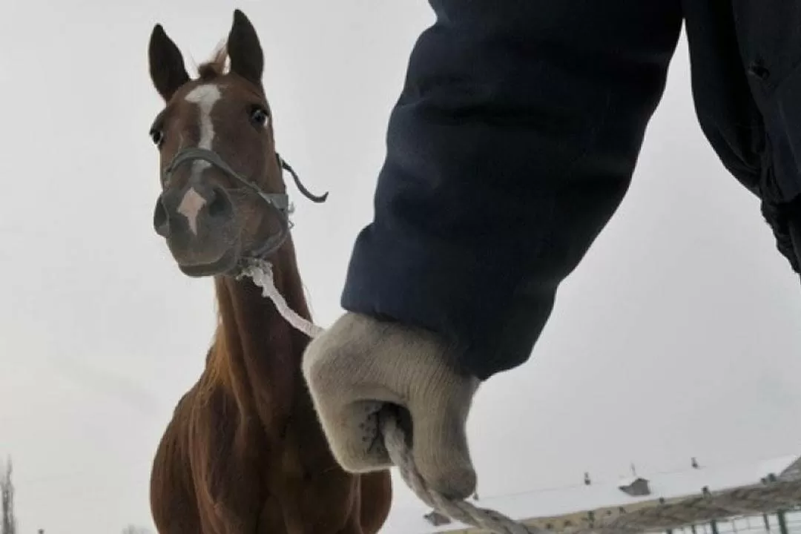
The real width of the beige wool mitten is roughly 5 inches.
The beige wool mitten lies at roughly 26 inches from the camera.
